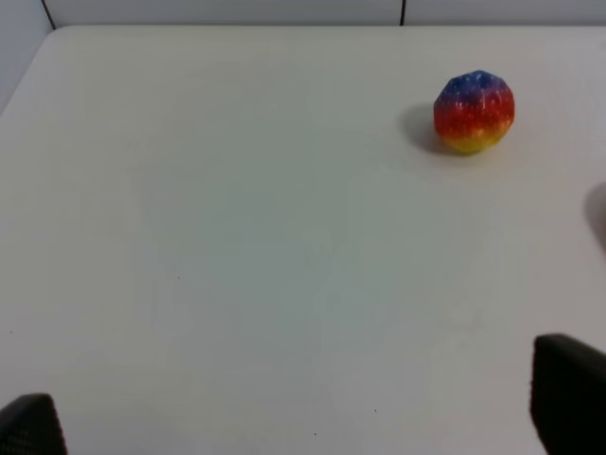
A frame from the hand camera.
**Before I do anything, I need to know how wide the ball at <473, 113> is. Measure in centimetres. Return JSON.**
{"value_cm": 6.8}

